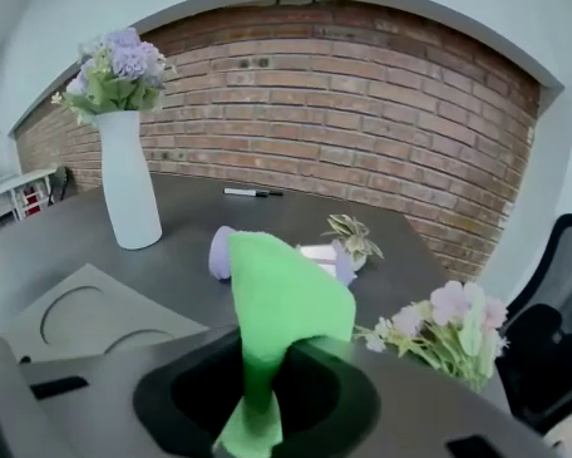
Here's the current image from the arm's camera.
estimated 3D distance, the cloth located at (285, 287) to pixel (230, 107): 72.7 cm.
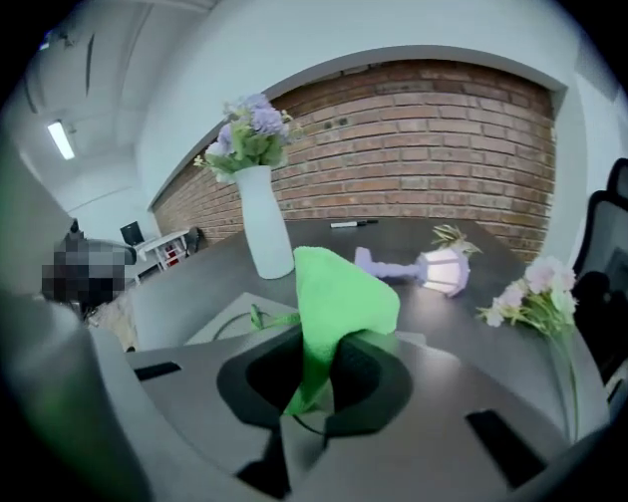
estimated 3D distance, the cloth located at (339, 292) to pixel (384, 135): 67.9 cm.
